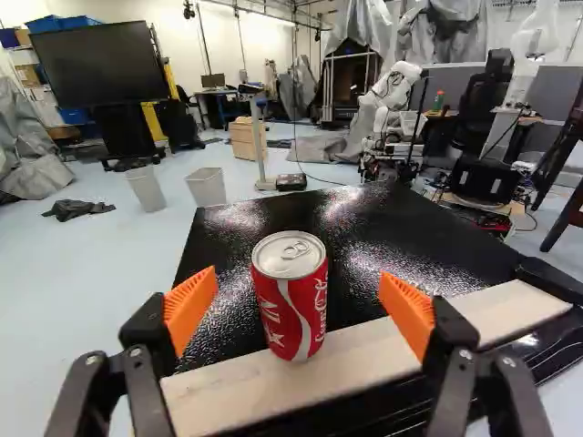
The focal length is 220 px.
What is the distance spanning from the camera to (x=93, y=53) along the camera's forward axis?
8.727 ft

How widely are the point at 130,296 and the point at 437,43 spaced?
465.8cm

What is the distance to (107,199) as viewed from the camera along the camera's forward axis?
253.6cm

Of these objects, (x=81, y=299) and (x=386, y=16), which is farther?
(x=386, y=16)

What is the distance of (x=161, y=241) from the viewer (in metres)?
1.76

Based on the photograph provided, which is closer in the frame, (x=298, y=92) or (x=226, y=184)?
(x=226, y=184)

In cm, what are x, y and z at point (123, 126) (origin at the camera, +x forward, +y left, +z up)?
(329.9, 271.6, 155.8)

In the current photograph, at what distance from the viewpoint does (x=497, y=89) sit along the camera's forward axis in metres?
1.70

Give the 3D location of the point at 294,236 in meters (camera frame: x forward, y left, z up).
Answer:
(0.177, 0.004, -0.007)

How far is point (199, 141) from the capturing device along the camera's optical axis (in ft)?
14.79

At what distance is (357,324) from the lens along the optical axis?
8.84 inches

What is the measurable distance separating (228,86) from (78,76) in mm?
3987

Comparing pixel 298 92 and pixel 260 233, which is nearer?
pixel 260 233

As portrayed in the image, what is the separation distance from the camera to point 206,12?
207.45 inches

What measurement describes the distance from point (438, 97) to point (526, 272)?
3.08 meters

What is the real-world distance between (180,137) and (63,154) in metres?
2.28

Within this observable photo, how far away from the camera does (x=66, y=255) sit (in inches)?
65.07
